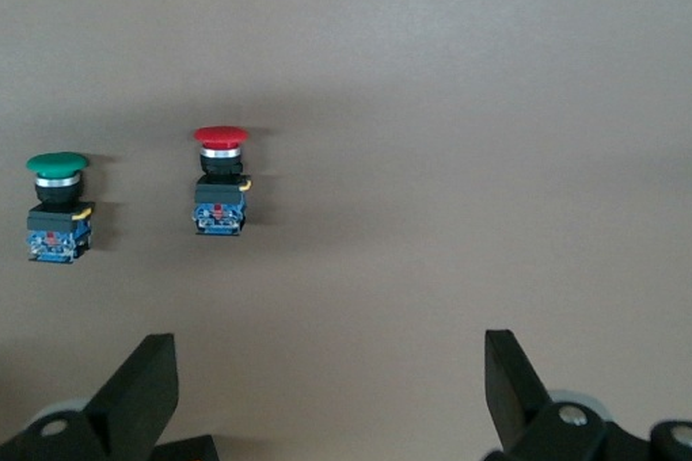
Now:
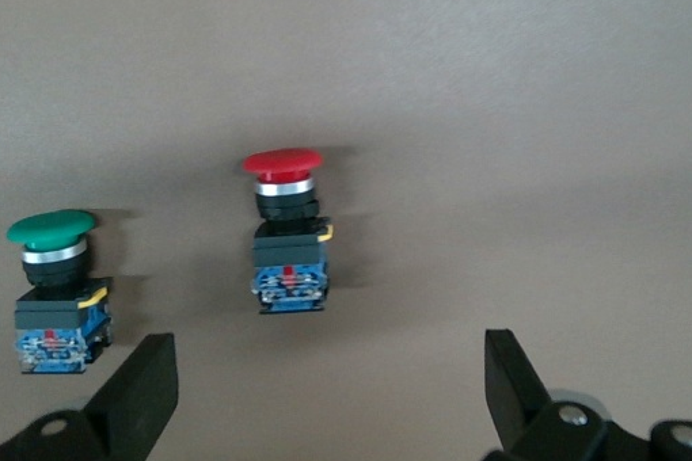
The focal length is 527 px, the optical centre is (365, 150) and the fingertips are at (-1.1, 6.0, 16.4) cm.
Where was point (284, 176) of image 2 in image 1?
[220, 145]
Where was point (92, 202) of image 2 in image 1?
[86, 149]
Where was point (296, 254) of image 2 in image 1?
[224, 197]
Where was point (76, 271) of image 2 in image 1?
[71, 195]
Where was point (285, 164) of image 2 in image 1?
[222, 137]
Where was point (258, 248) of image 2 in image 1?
[199, 191]
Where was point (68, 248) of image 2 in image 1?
[67, 179]
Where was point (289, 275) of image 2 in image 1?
[218, 211]
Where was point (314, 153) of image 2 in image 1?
[243, 131]
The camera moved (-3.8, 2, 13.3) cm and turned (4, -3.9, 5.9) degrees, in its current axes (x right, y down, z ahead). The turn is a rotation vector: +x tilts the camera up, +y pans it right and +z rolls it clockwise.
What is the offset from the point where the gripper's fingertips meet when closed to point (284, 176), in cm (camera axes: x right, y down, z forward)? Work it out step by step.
In image 1: (220, 145)
Lens distortion: small
Corrected for the turn = (220, 145) rotated by (-4, 3.9, -5.9) degrees = (260, 194)
Disparity in x = 260 − 284 = -24 px
Pixels from centre = 260 − 365 = -105 px
Depth = (focal length × move right − pixels from centre × move ahead) ÷ disparity = (527 × (-3.8) − (-105) × 13.3) ÷ (-24) = (-2002.6 − (-1396.5)) ÷ (-24) = -606.1 ÷ (-24) = 25.3 cm
Right of the camera = (x − centre x) × depth ÷ focal length = (284 − 365) × 25.3 ÷ 527 = -3.9 cm
Down from the camera = (y − centre y) × depth ÷ focal length = (176 − 150) × 25.3 ÷ 527 = 1.2 cm
From the fingertips = (right, down, depth) − fingertips = (-3.9, 1.2, 25.3) − (-1.1, 6.0, 16.4) = (-2.8, -4.8, 8.9) cm
If I closed now, would that point be between the fingertips? no
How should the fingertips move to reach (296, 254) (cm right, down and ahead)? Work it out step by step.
In image 1: (224, 197)
Lens distortion: small
Corrected for the turn = (224, 197) rotated by (-4, 3.9, -5.9) degrees = (268, 246)
Disparity in x = 268 − 296 = -28 px
Pixels from centre = 268 − 365 = -97 px
Depth = (focal length × move right − pixels from centre × move ahead) ÷ disparity = (527 × (-3.8) − (-97) × 13.3) ÷ (-28) = (-2002.6 − (-1290.1)) ÷ (-28) = -712.5 ÷ (-28) = 25.4 cm
Right of the camera = (x − centre x) × depth ÷ focal length = (296 − 365) × 25.4 ÷ 527 = -3.3 cm
Down from the camera = (y − centre y) × depth ÷ focal length = (254 − 150) × 25.4 ÷ 527 = 5.0 cm
From the fingertips = (right, down, depth) − fingertips = (-3.3, 5.0, 25.4) − (-1.1, 6.0, 16.4) = (-2.2, -1.0, 9.0) cm
If I closed now, would that point be between the fingertips? no
